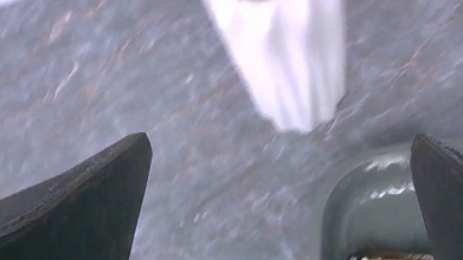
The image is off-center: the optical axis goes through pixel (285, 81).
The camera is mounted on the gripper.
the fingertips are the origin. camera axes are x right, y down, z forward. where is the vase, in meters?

(-0.003, -0.054, 0.084)

